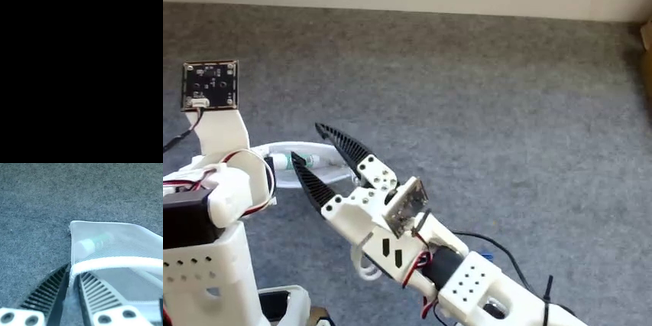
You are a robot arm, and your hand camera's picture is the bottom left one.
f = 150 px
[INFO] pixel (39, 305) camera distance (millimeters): 84
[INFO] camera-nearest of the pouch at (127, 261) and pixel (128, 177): pouch at (127, 261)
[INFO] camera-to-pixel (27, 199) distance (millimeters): 323
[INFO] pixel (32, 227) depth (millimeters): 310
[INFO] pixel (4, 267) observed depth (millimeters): 296
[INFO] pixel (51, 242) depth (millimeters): 301
